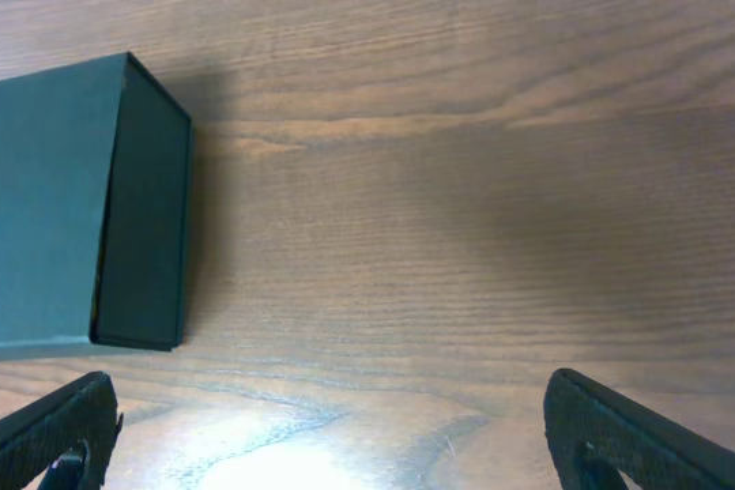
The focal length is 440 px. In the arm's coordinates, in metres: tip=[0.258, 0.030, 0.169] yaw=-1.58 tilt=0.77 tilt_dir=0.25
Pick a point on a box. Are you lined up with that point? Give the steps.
Box: pixel (42, 155)
Spot straight below the gripper: (397, 392)
Offset right in the image ≈ -0.197 m
Offset up in the image ≈ 0.133 m
Image right, in the arm's axes = (cos(yaw), sin(yaw)) = (cos(-1.58), sin(-1.58)) = (-0.009, -1.000)
Image up, in the arm's axes = (-sin(yaw), cos(yaw)) = (1.000, -0.009)
Move = offset right × image right + offset up × image up = -0.197 × (-0.009, -1.000) + 0.133 × (1.000, -0.009) = (0.135, 0.196) m
New position = tip + move = (0.258, 0.030) + (0.135, 0.196) = (0.393, 0.226) m
Distance to move = √(0.135² + 0.196²) = 0.238 m
Lined up (within 0.02 m)? 0.238 ≥ 0.02, so no
